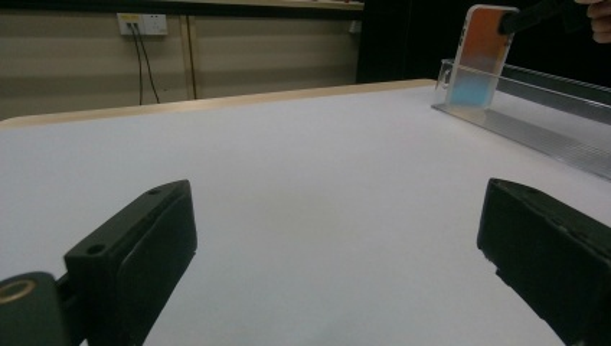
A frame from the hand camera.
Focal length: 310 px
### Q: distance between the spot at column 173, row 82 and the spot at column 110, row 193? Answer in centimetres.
Looks like 131.0 cm.

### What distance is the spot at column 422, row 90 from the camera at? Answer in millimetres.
Roughly 585 mm.

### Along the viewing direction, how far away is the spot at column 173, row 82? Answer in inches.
55.4 in, roughly.

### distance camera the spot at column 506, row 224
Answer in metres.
About 0.085 m.

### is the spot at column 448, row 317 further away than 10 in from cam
Nope.

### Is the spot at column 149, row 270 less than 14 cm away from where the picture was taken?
Yep.

